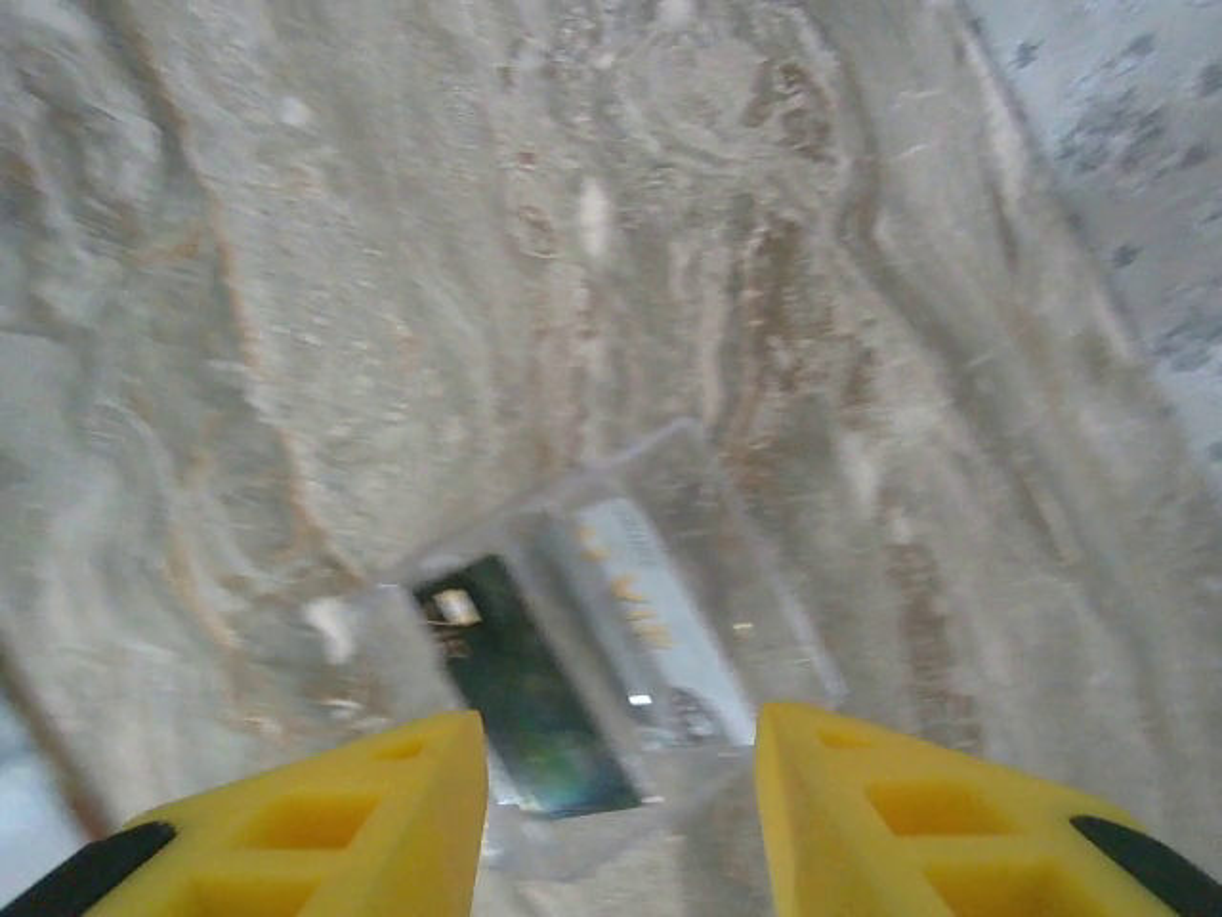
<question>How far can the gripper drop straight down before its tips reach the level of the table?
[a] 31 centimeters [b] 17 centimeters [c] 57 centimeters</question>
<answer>b</answer>
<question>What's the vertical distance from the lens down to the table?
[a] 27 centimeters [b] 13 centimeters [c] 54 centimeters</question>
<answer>a</answer>
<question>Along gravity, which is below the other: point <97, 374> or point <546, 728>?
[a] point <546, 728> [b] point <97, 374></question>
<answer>b</answer>
